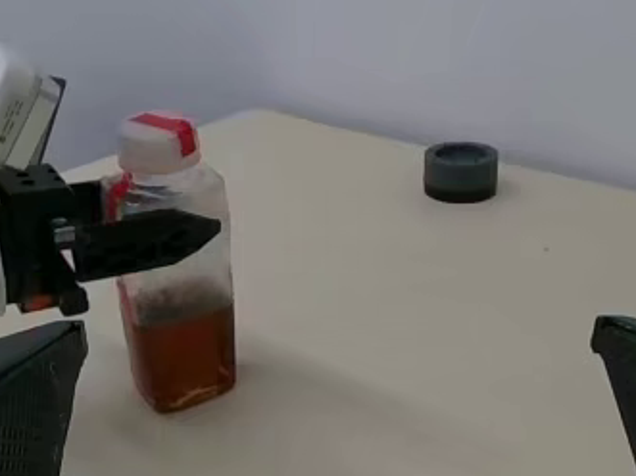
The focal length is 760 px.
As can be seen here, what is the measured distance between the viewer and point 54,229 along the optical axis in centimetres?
32.7

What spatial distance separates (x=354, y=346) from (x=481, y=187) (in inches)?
9.49

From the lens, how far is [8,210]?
31.3cm

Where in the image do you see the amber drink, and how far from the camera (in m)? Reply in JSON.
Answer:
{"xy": [179, 357], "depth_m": 0.380}

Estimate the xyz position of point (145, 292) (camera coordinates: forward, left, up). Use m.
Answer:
(0.357, 0.083, -0.026)

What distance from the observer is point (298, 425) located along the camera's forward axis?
38.9 centimetres

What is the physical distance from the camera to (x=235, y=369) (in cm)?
43.3

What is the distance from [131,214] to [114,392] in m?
0.130

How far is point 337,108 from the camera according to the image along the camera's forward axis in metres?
0.836

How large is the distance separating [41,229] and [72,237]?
1.4 cm

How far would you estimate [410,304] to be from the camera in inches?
19.36

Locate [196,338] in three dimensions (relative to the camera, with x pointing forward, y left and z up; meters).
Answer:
(0.381, 0.062, -0.052)

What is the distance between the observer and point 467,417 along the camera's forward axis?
390mm

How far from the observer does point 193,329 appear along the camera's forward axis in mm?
377

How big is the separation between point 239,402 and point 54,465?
1.076 ft
